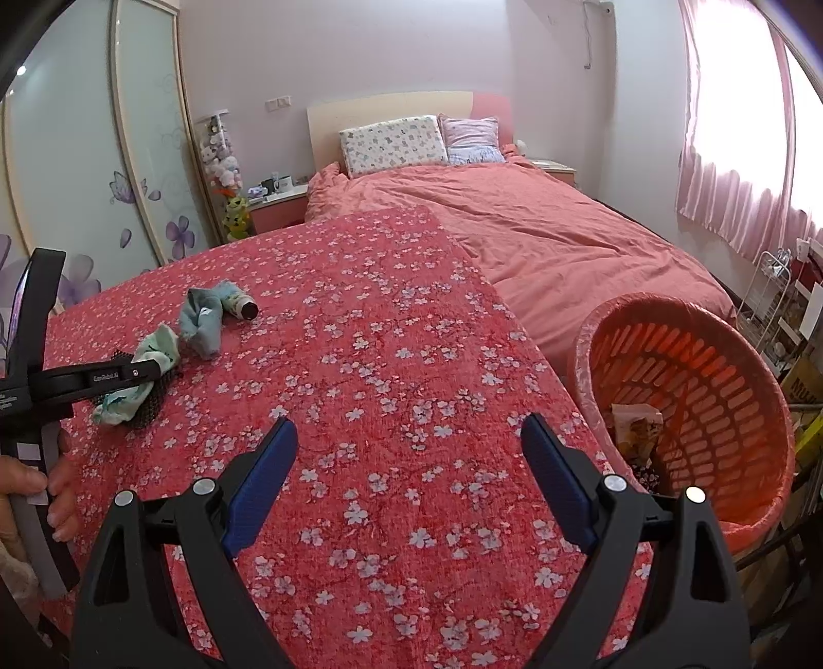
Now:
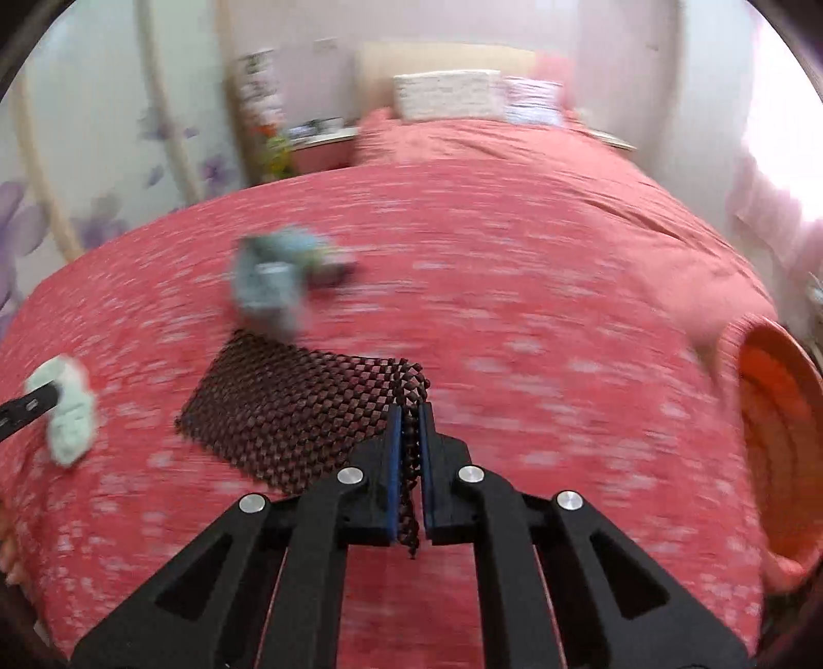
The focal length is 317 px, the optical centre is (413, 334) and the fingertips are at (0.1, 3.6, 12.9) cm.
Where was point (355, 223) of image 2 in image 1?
[268, 276]
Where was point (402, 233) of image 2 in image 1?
[299, 279]
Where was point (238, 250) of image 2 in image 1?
[185, 301]
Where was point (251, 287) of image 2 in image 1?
[190, 324]
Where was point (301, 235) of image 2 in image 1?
[228, 287]
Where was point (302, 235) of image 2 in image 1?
[228, 287]
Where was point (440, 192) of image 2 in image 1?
[334, 244]
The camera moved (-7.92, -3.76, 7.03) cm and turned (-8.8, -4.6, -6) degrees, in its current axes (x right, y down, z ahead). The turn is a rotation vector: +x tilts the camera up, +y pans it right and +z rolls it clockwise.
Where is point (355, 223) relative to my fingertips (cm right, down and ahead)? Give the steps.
In image 1: (268, 276)
Lens distortion: too large to triangulate
Depth ≈ 26.0 cm
Right of the camera ≈ -5.0 cm
Down from the camera ≈ -9.7 cm
From the fingertips = (right, down, depth) - fingertips = (-5.0, -9.7, 26.0) - (0.1, 3.6, 12.9) = (-5.1, -13.3, 13.1) cm
Between the fingers? no
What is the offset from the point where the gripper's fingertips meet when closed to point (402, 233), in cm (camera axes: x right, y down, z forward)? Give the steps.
In image 1: (299, 279)
Lens distortion: too large to triangulate
Depth ≈ 24.3 cm
Right of the camera ≈ -0.9 cm
Down from the camera ≈ -8.0 cm
From the fingertips = (right, down, depth) - fingertips = (-0.9, -8.0, 24.3) - (0.1, 3.6, 12.9) = (-1.0, -11.6, 11.4) cm
Between the fingers? no
